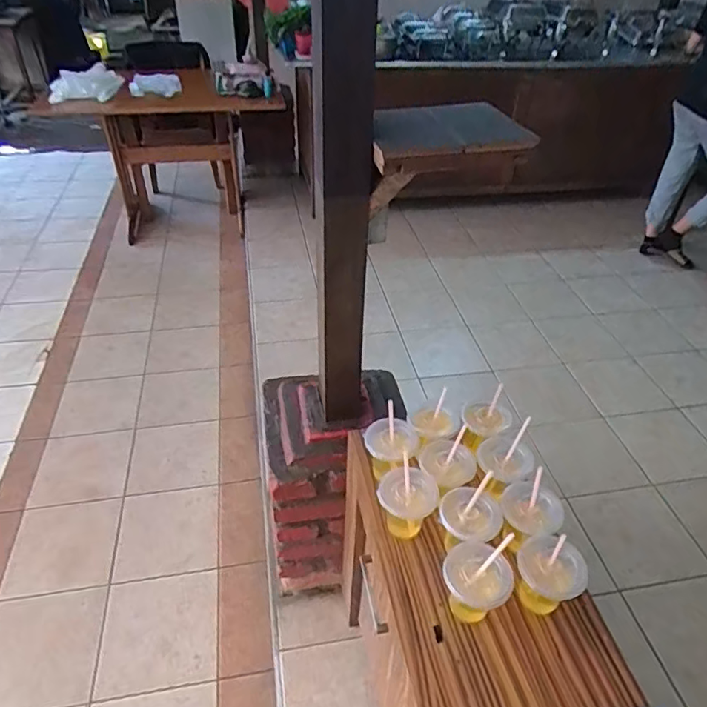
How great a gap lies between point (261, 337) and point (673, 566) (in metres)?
1.587

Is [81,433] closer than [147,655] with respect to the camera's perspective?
No

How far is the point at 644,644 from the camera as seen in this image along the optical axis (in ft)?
4.294

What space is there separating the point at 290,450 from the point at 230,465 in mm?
723

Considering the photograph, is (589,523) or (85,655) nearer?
(85,655)

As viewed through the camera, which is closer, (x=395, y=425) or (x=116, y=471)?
(x=395, y=425)

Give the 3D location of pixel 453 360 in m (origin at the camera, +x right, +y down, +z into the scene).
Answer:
(0.386, 0.027, 2.113)

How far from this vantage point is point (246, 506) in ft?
5.595

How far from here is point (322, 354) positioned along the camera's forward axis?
3.723 feet

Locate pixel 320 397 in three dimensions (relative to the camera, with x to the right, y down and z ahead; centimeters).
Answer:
(-7.3, 9.8, 121.6)

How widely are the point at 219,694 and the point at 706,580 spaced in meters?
1.278

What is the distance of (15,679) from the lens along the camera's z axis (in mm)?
1302

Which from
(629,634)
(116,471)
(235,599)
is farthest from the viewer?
(116,471)

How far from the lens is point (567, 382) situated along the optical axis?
2.034m

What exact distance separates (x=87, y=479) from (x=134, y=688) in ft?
2.237

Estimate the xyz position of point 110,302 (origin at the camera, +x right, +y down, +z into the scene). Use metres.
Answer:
(-1.078, -0.226, 2.443)

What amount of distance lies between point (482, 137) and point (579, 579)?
642mm

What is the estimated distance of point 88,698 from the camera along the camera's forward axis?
1291mm

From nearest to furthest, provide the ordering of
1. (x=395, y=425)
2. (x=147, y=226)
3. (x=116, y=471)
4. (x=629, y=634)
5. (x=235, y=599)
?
(x=395, y=425)
(x=629, y=634)
(x=235, y=599)
(x=116, y=471)
(x=147, y=226)

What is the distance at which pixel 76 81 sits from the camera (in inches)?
89.14

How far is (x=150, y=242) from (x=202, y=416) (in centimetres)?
117.4

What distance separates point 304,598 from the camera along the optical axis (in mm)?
1396

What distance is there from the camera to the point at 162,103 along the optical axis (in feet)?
7.818
